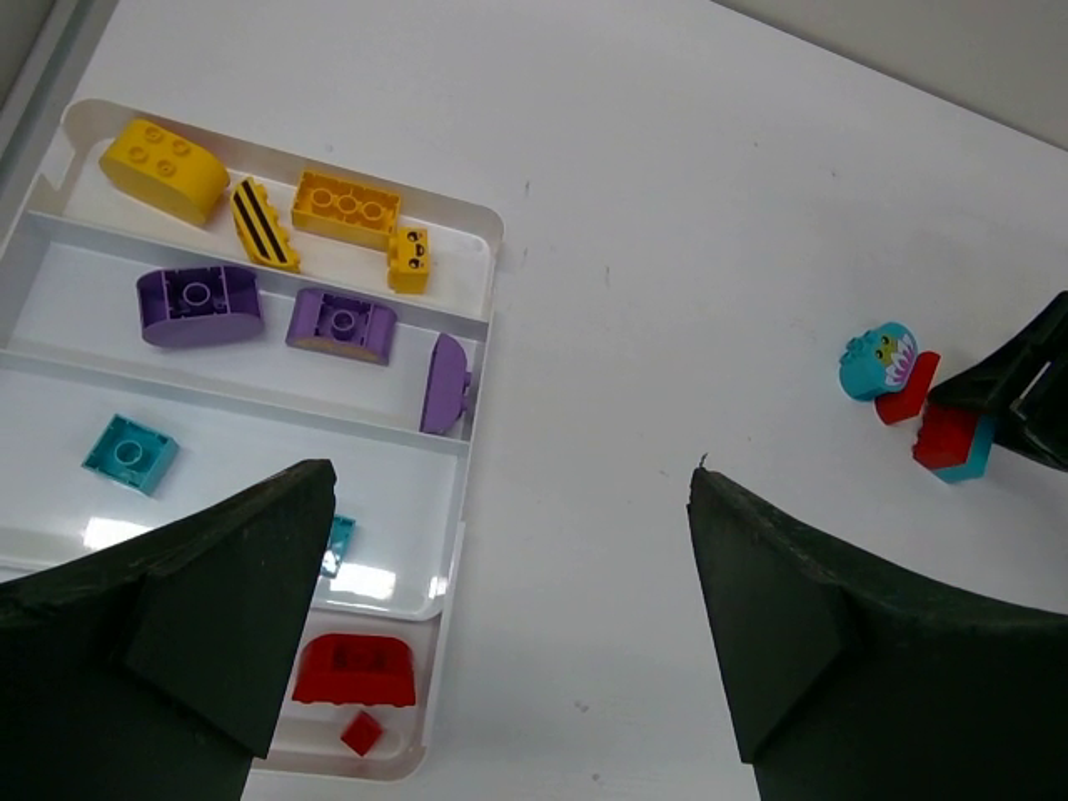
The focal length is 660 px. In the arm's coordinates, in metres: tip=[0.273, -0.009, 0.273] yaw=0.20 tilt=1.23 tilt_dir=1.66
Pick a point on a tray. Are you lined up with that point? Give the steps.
Tray: at (251, 408)
Going straight down, the gripper lands at: (392, 569)
Offset right in the picture ~ -0.089 m
Offset up in the picture ~ 0.086 m
Picture right, in the arm's axes = (cos(yaw), sin(yaw)) = (cos(0.20), sin(0.20)) = (0.980, 0.199)
Picture up, in the arm's axes = (-sin(yaw), cos(yaw)) = (-0.199, 0.980)
Move = offset right * picture right + offset up * picture up = -0.089 * (0.980, 0.199) + 0.086 * (-0.199, 0.980) = (-0.104, 0.067) m
Goal = tip + move = (0.273, -0.009) + (-0.104, 0.067) = (0.169, 0.058) m
Length of the move = sqrt((-0.104)**2 + 0.067**2) = 0.124 m
Lined up (within 0.02 m)? 0.124 >= 0.02, so no
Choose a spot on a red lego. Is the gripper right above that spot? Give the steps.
Red lego: at (346, 668)
Going straight down, the gripper lands at: (392, 569)
Offset right in the picture ~ -0.023 m
Offset up in the picture ~ -0.052 m
Picture right, in the arm's axes = (cos(yaw), sin(yaw)) = (cos(0.20), sin(0.20)) = (0.980, 0.199)
Picture up, in the arm's axes = (-sin(yaw), cos(yaw)) = (-0.199, 0.980)
Move = offset right * picture right + offset up * picture up = -0.023 * (0.980, 0.199) + (-0.052) * (-0.199, 0.980) = (-0.012, -0.056) m
Goal = tip + move = (0.273, -0.009) + (-0.012, -0.056) = (0.261, -0.065) m
Length of the move = sqrt((-0.012)**2 + (-0.056)**2) = 0.057 m
Lined up (within 0.02 m)? 0.057 >= 0.02, so no
